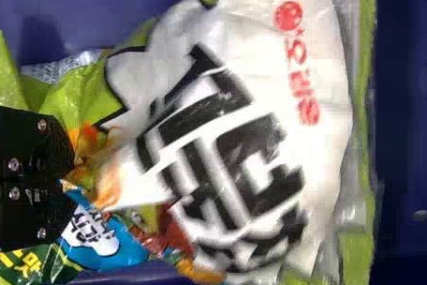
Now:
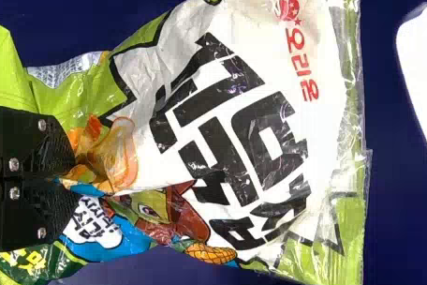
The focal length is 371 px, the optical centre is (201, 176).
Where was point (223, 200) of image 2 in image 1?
moved
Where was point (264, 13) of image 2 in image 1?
moved
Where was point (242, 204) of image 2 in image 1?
moved
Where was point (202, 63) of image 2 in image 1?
moved
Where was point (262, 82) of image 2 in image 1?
moved
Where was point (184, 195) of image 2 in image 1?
moved
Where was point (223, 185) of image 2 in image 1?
moved
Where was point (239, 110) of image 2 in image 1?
moved
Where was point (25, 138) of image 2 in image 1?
on the gripper
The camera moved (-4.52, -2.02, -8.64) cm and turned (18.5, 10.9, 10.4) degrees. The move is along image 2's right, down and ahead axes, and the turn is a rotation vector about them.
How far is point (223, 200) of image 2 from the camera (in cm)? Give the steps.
Match in image 1: it moved, so can't triangulate
Depth ≈ 11.0 cm
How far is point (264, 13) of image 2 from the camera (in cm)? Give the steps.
Match in image 1: it moved, so can't triangulate
Depth ≈ 11.0 cm
